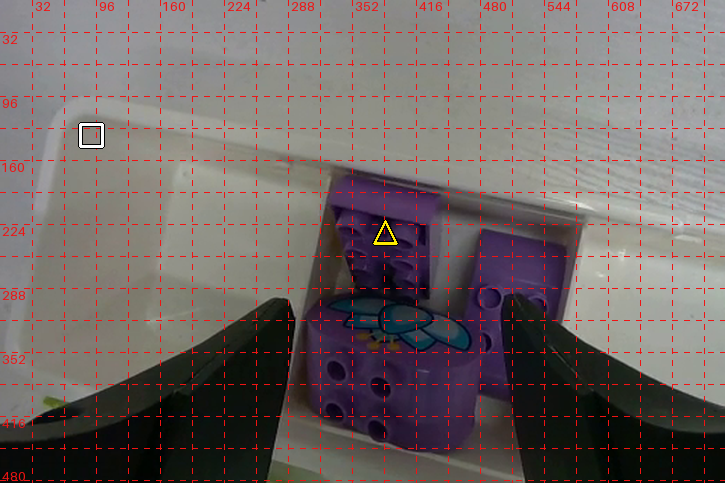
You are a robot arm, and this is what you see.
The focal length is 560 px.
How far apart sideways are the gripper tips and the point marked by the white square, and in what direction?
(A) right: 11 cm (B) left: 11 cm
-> (B) left: 11 cm
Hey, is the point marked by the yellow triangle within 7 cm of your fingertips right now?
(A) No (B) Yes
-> (B) Yes
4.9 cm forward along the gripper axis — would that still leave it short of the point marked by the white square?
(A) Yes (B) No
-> (A) Yes
